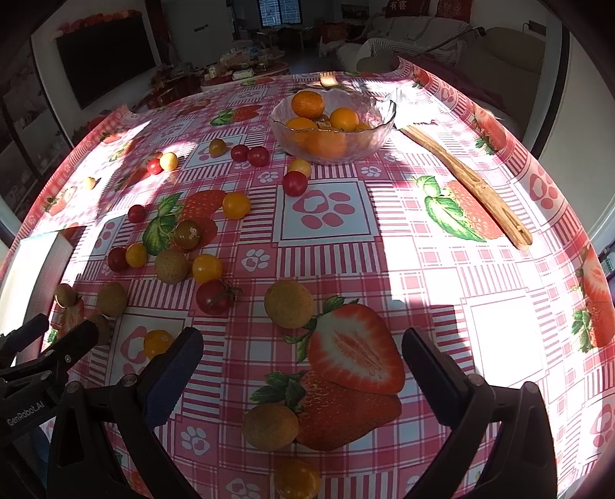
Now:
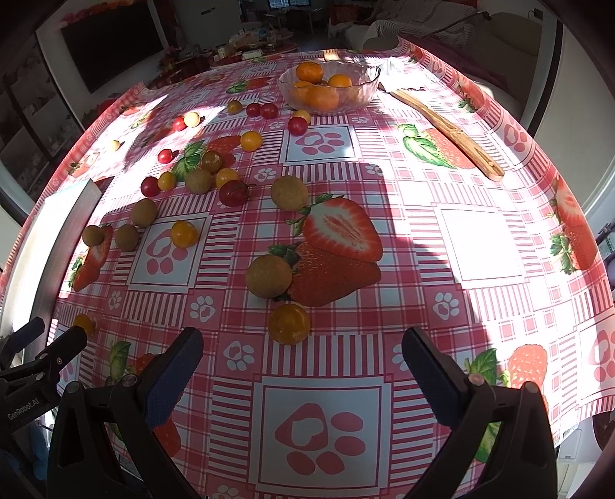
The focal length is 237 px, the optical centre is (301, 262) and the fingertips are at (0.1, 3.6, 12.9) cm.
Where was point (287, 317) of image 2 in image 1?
[294, 478]
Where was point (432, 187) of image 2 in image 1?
[461, 275]
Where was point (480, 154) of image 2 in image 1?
[508, 216]
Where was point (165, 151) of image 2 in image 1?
[136, 207]
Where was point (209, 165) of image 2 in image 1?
[184, 242]
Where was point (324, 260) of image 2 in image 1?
[336, 396]
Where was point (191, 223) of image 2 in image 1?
[167, 333]
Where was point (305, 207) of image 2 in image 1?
[310, 319]
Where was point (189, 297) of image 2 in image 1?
[178, 424]
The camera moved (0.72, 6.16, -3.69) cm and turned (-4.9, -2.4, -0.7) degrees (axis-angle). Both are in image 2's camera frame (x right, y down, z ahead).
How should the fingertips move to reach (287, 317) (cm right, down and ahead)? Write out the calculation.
Same point in image 1: (294, 478)
Lens distortion: too large to triangulate
Estimated depth ≈ 11.8 cm
Right of the camera = (x - centre x) · depth / focal length = (287 - 301) · 11.8 / 237 = -0.7 cm
Down from the camera = (y - centre y) · depth / focal length = (317 - 262) · 11.8 / 237 = 2.7 cm
Offset = (right, down, depth) - fingertips = (-0.7, 2.7, 11.8) - (0.1, 3.6, 12.9) = (-0.8, -0.9, -1.1) cm
Between the fingers? maybe
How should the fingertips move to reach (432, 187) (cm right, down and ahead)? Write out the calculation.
Same point in image 1: (461, 275)
Lens distortion: too large to triangulate
Estimated depth ≈ 16.9 cm
Right of the camera ≈ 11.0 cm
Down from the camera ≈ -6.2 cm
Offset = (right, down, depth) - fingertips = (11.0, -6.2, 16.9) - (0.1, 3.6, 12.9) = (10.9, -9.8, 4.0) cm
Between the fingers? no
